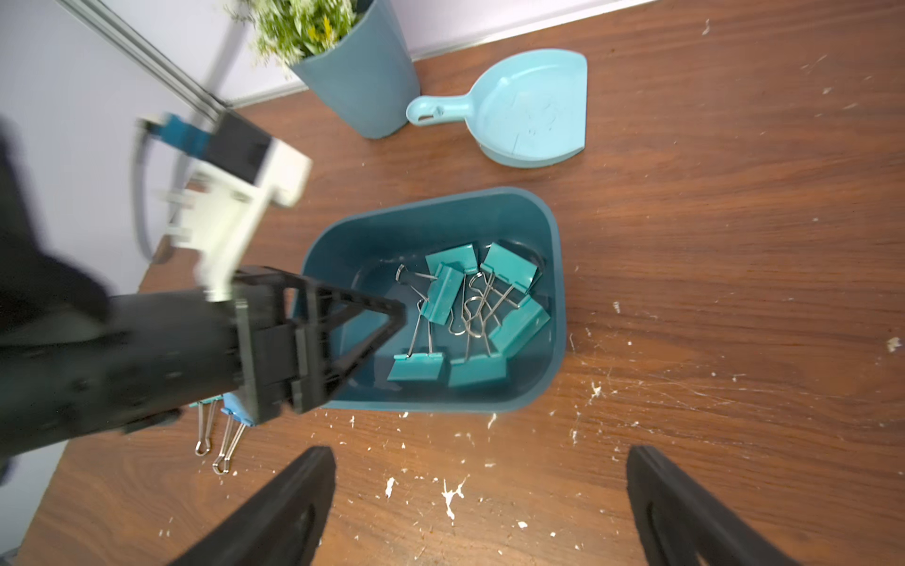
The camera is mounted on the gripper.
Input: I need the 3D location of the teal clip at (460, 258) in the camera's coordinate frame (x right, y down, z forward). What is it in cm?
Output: (-0.1, -2.4, 31.6)
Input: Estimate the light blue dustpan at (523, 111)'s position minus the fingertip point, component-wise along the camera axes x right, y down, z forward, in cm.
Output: (7.2, -24.0, 27.8)
